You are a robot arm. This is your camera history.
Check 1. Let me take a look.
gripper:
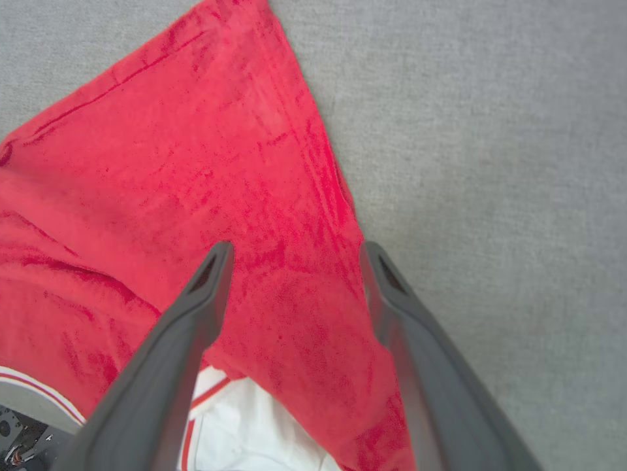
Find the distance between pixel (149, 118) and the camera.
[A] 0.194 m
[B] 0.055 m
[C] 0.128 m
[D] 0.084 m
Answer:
[A] 0.194 m
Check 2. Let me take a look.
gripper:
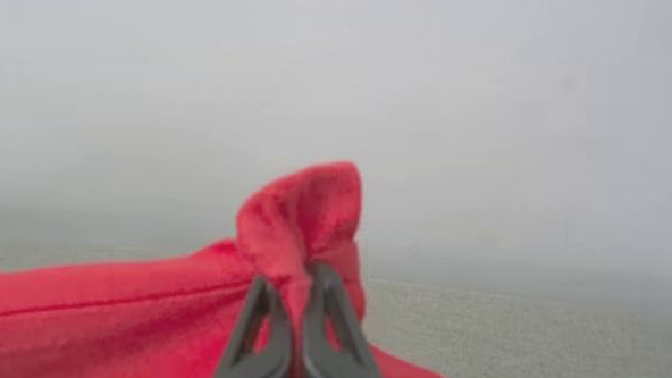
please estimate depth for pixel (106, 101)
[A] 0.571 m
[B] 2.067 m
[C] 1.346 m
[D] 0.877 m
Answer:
[A] 0.571 m
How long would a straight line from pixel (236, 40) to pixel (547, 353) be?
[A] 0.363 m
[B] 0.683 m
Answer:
[A] 0.363 m
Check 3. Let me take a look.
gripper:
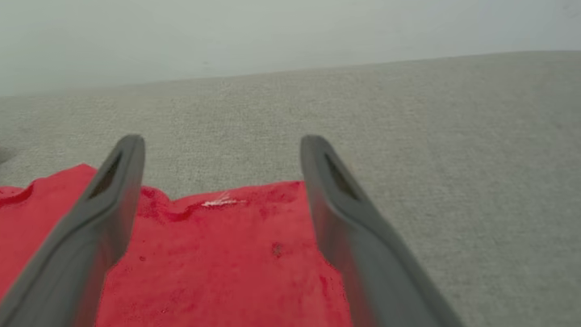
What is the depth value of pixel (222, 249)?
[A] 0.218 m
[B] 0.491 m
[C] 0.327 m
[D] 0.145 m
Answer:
[A] 0.218 m
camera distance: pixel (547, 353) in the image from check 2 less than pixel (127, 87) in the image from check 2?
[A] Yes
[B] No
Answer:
[A] Yes
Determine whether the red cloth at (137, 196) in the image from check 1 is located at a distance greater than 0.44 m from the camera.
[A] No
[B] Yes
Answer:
[A] No
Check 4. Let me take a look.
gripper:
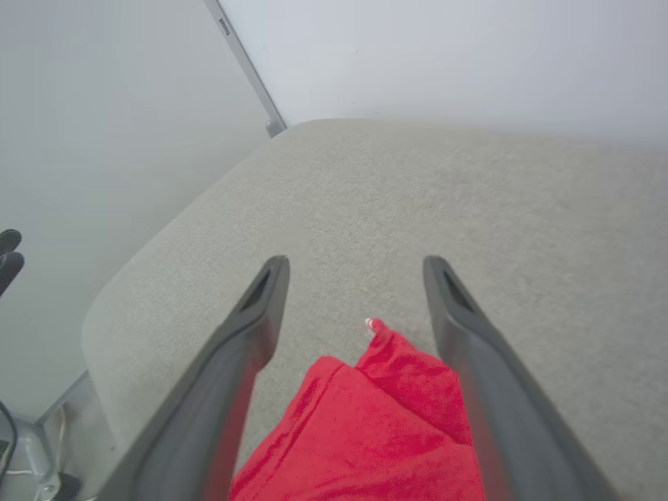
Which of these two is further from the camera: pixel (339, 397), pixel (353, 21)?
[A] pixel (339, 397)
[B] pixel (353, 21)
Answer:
[B] pixel (353, 21)
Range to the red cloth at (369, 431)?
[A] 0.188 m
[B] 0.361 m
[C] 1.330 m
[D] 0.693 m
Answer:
[A] 0.188 m
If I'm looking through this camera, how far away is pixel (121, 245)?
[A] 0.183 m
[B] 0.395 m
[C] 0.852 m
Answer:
[C] 0.852 m
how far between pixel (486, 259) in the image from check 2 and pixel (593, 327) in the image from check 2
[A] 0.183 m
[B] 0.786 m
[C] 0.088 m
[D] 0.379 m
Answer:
[A] 0.183 m
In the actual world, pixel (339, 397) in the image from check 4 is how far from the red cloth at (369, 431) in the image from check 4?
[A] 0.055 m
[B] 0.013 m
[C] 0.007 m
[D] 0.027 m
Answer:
[D] 0.027 m
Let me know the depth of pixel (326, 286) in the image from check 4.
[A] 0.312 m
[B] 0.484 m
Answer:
[A] 0.312 m
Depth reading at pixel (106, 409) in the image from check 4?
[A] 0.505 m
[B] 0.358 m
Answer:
[B] 0.358 m
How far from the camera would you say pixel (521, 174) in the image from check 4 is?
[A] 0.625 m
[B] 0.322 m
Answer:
[B] 0.322 m
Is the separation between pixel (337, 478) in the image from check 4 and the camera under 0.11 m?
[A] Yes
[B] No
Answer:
[B] No
